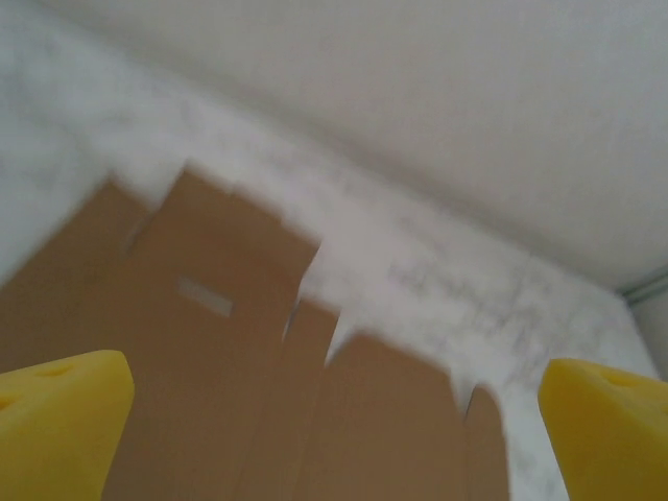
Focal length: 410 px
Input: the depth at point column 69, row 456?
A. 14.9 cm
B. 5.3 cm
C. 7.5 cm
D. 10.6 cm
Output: C
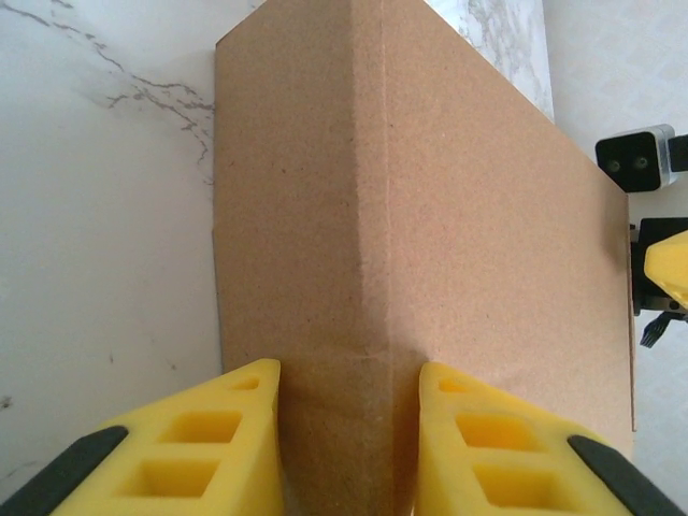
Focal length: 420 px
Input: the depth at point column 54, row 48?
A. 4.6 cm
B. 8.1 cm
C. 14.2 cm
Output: B
